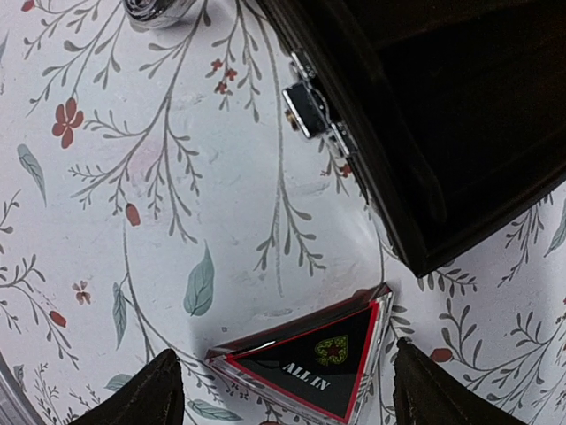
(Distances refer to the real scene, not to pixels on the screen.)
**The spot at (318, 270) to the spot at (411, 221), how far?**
0.04 meters

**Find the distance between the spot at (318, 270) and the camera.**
0.10 meters

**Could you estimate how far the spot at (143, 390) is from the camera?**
0.07 meters

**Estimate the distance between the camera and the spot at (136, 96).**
0.09 meters

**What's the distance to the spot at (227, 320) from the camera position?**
0.10 meters

